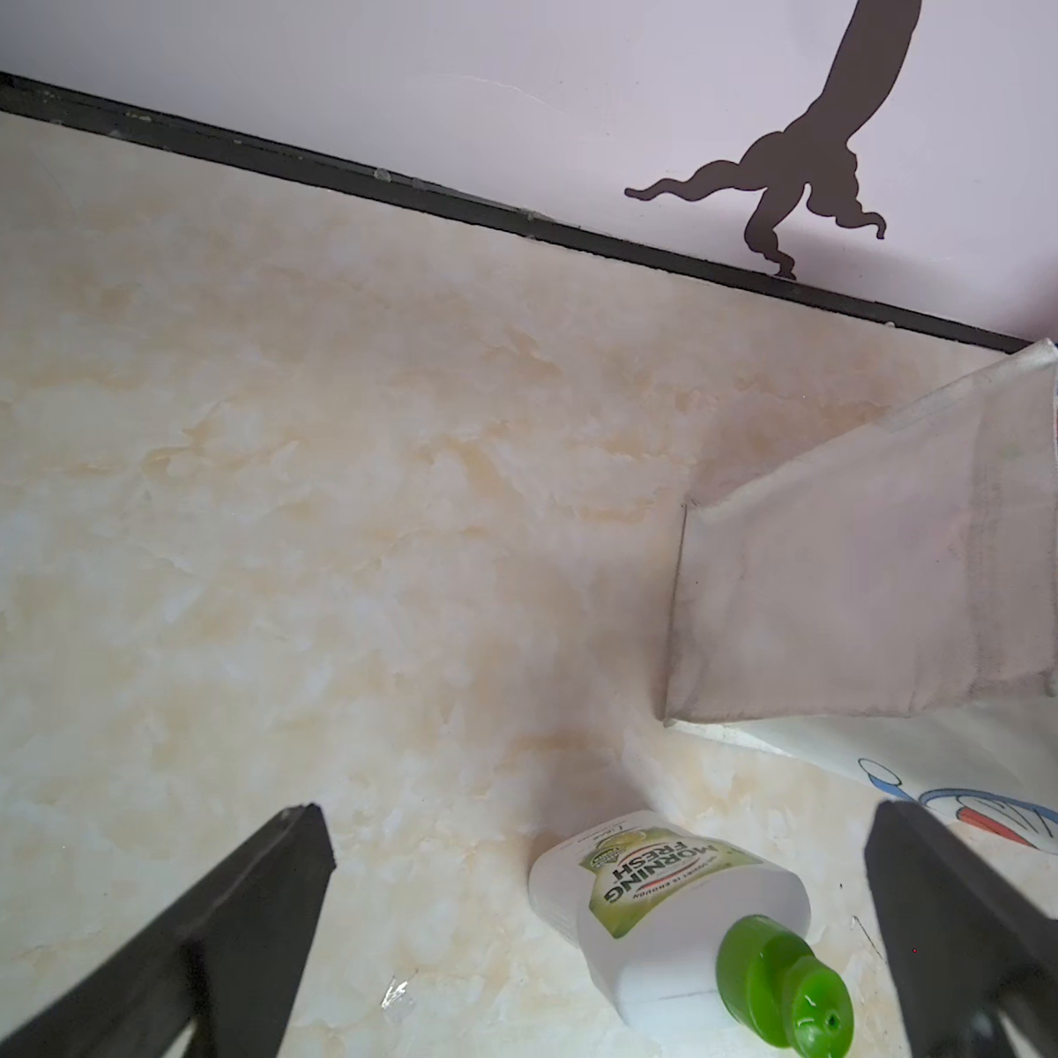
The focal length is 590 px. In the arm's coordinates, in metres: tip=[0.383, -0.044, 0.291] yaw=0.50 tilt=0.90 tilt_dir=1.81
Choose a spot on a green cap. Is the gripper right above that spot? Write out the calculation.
Green cap: pixel (784, 994)
Spot straight below the gripper: (443, 786)
Error right in the image ≈ 0.088 m
Error up in the image ≈ -0.049 m
Image right, in the arm's axes = (cos(yaw), sin(yaw)) = (cos(0.50), sin(0.50)) = (0.878, 0.479)
Image up, in the arm's axes = (-sin(yaw), cos(yaw)) = (-0.479, 0.878)
Move = error right · image right + error up · image up = 0.088 · (0.878, 0.479) + (-0.049) · (-0.479, 0.878) = (0.101, -0.001) m
Goal = tip + move = (0.383, -0.044) + (0.101, -0.001) = (0.484, -0.045) m
Length of the move = √(0.101² + (-0.001)²) = 0.101 m
Lined up (within 0.02 m)? 0.101 ≥ 0.02, so no
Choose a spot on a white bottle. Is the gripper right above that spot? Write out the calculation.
White bottle: pixel (684, 920)
Spot straight below the gripper: (443, 786)
Error right in the image ≈ 0.078 m
Error up in the image ≈ -0.039 m
Image right, in the arm's axes = (cos(yaw), sin(yaw)) = (cos(0.50), sin(0.50)) = (0.878, 0.479)
Image up, in the arm's axes = (-sin(yaw), cos(yaw)) = (-0.479, 0.878)
Move = error right · image right + error up · image up = 0.078 · (0.878, 0.479) + (-0.039) · (-0.479, 0.878) = (0.087, 0.003) m
Goal = tip + move = (0.383, -0.044) + (0.087, 0.003) = (0.470, -0.041) m
Length of the move = √(0.087² + 0.003²) = 0.087 m
Lined up (within 0.02 m)? 0.087 ≥ 0.02, so no
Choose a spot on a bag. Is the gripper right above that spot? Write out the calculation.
Bag: pixel (866, 648)
Spot straight below the gripper: (443, 786)
Error right in the image ≈ 0.159 m
Error up in the image ≈ 0.055 m
Image right, in the arm's axes = (cos(yaw), sin(yaw)) = (cos(0.50), sin(0.50)) = (0.878, 0.479)
Image up, in the arm's axes = (-sin(yaw), cos(yaw)) = (-0.479, 0.878)
Move = error right · image right + error up · image up = 0.159 · (0.878, 0.479) + 0.055 · (-0.479, 0.878) = (0.113, 0.124) m
Goal = tip + move = (0.383, -0.044) + (0.113, 0.124) = (0.496, 0.080) m
Length of the move = √(0.113² + 0.124²) = 0.168 m
Lined up (within 0.02 m)? 0.168 ≥ 0.02, so no
